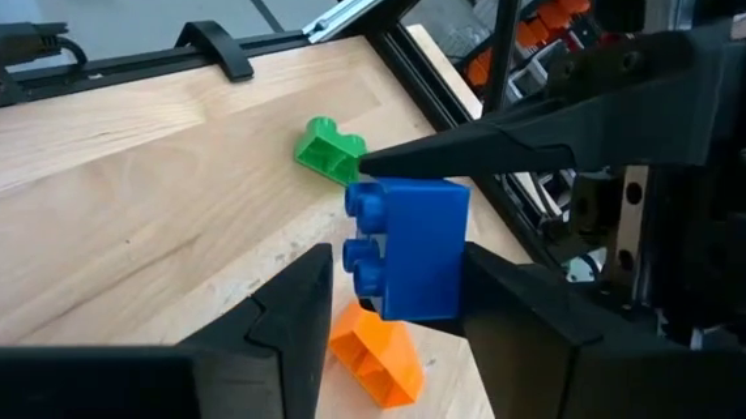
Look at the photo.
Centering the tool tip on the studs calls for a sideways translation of 8 millimeters left.
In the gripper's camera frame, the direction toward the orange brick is down.
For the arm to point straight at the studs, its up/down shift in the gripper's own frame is 2 millimeters up.
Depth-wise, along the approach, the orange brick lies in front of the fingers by 114 millimeters.
